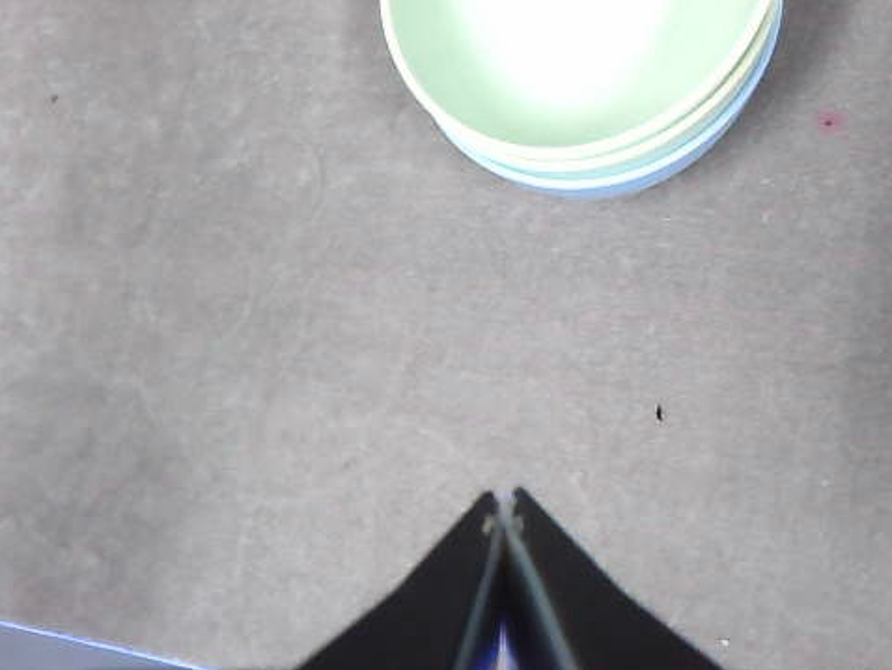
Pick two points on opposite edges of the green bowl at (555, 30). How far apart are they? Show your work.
True size ≈ 12.5 cm
Opposite edges: (385, 33), (756, 33)
Size in pixels = 756 - 385 = 371 px
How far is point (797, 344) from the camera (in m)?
0.321
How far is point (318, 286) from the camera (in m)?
0.378
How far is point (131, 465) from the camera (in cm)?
38.3
